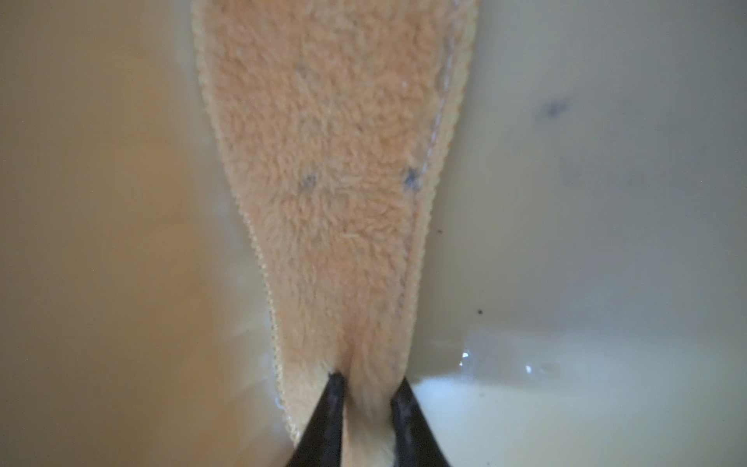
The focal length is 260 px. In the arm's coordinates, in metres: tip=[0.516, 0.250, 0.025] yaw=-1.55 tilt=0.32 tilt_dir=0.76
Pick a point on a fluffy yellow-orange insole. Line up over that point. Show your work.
Fluffy yellow-orange insole: at (333, 81)
Going straight down, the gripper lands at: (366, 384)
Error right in the picture ~ -0.008 m
Error up in the picture ~ 0.091 m
Picture right, in the arm's axes = (cos(yaw), sin(yaw)) = (cos(-1.55), sin(-1.55)) = (0.021, -1.000)
Picture up, in the arm's axes = (-sin(yaw), cos(yaw)) = (1.000, 0.021)
Move = error right * picture right + error up * picture up = -0.008 * (0.021, -1.000) + 0.091 * (1.000, 0.021) = (0.091, 0.010) m
Target = tip + move = (0.516, 0.250) + (0.091, 0.010) = (0.607, 0.260) m
Length of the move = sqrt(0.091**2 + 0.010**2) = 0.092 m
Lined up before the move (within 0.02 m)? 0.092 >= 0.02, so no
